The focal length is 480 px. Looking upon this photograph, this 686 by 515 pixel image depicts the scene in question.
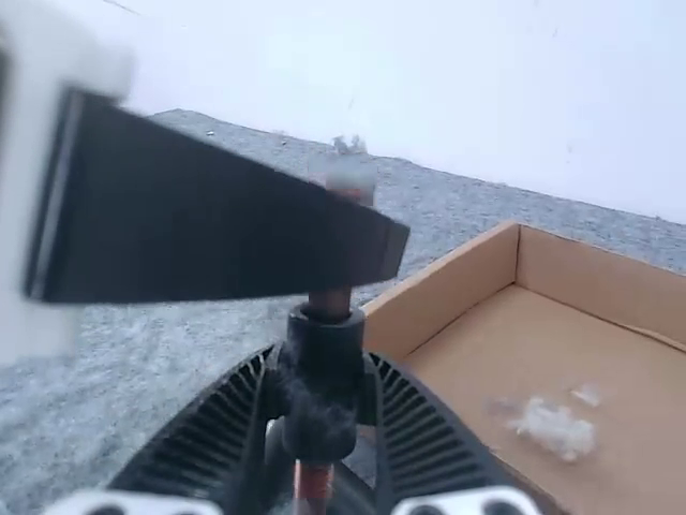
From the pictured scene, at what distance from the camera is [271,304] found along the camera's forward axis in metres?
0.28

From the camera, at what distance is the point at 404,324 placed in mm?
218

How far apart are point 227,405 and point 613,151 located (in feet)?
1.18

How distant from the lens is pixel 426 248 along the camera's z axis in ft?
1.06

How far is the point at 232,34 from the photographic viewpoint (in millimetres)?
530

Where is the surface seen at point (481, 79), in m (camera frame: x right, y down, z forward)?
(0.104, -0.145, 0.395)

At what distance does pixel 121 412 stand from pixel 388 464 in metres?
0.17

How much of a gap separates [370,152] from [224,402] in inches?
16.29

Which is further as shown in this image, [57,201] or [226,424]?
[226,424]

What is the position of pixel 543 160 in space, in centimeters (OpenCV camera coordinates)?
(15.3, -7.9, 39.1)

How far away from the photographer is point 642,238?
1.090 ft

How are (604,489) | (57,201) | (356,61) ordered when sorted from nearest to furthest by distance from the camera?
1. (57,201)
2. (604,489)
3. (356,61)

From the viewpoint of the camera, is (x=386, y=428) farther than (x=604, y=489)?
No

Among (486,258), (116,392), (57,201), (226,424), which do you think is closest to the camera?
(57,201)

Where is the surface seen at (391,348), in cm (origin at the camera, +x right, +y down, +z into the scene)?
(1.7, 4.0, 21.6)

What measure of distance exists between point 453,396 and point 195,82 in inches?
20.83

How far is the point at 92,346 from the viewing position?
0.24 metres

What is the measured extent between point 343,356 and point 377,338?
100 millimetres

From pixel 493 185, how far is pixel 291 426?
1.133ft

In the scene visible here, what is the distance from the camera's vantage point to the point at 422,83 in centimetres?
42.5

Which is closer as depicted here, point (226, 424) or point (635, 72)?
point (226, 424)

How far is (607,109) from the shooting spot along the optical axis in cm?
35.2

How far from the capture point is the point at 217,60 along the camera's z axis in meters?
0.56
